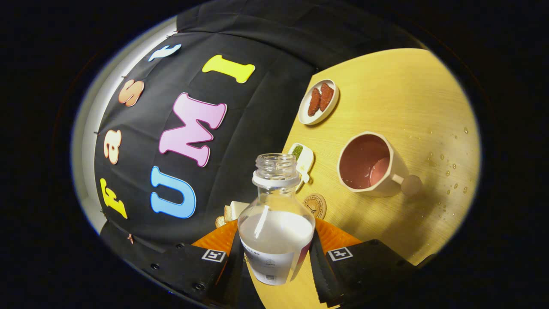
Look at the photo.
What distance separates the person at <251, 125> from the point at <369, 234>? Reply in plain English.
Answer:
I can't find the person in this picture.
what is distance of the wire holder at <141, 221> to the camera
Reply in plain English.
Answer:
I can't see the wire holder here.
Depth of the small white dish at <303, 159> from the viewer? Reply in plain English.
Answer:
That's 431 mm.
Is there a round brown coaster in this image?
Answer:
Yes.
Find the black booth wall and give the pixel.
Answer:
<266, 107>
